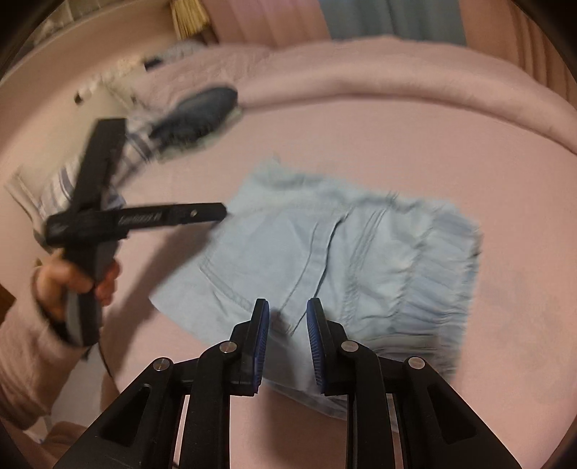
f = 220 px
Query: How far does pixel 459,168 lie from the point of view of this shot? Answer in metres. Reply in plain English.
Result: It's about 0.208 m away.
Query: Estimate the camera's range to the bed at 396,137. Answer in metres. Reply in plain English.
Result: Looks like 0.282 m.
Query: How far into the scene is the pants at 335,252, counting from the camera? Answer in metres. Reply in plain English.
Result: 0.160 m, roughly.
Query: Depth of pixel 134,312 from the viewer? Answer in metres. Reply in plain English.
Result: Its depth is about 0.219 m.
